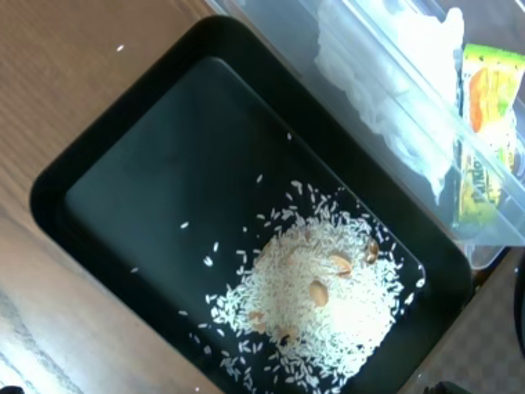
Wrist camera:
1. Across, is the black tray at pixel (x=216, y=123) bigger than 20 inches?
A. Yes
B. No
B
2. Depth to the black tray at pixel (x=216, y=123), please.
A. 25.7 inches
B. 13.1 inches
B
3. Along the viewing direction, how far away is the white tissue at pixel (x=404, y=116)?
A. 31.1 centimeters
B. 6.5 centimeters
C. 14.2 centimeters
A
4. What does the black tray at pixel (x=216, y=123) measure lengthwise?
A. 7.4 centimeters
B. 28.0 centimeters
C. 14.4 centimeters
B
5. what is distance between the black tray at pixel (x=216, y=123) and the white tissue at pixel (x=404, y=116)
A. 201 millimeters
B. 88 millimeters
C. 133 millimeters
C
